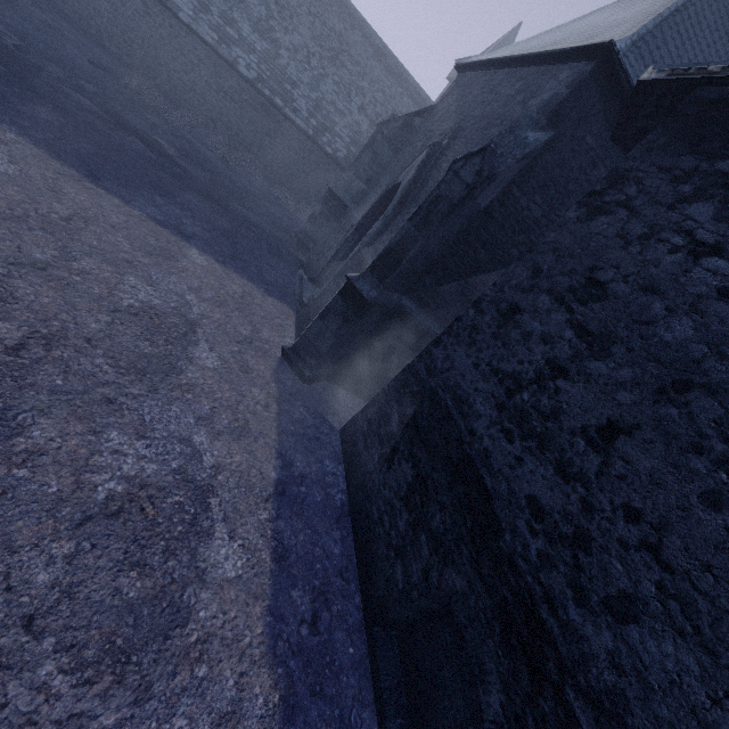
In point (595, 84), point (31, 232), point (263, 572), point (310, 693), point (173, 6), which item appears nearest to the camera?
point (310, 693)

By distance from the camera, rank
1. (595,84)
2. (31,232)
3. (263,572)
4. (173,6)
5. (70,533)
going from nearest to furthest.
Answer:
(70,533)
(263,572)
(31,232)
(595,84)
(173,6)

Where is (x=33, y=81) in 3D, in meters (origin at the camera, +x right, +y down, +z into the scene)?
(-8.10, -6.93, 8.92)

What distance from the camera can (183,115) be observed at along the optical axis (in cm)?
1461

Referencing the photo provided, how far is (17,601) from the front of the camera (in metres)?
2.86

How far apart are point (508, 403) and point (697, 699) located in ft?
9.13

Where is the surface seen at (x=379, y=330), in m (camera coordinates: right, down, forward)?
(0.34, -0.74, 8.05)

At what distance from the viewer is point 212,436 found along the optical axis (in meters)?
5.20

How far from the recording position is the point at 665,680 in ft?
8.29

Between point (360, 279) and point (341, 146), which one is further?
point (341, 146)

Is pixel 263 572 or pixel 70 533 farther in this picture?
pixel 263 572

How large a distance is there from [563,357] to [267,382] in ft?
16.3

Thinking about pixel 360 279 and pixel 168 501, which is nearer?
pixel 168 501

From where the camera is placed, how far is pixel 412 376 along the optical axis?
638cm

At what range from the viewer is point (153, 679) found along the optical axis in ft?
10.1

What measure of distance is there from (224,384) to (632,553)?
5643 mm

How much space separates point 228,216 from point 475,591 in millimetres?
11658

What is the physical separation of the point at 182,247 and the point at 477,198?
6.39 meters

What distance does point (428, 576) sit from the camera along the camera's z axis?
434 cm

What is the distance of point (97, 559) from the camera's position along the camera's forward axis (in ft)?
11.1

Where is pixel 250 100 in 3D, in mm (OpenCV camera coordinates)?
(-5398, -12434, 17188)

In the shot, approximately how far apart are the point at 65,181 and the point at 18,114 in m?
2.20

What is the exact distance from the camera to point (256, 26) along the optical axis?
670 inches
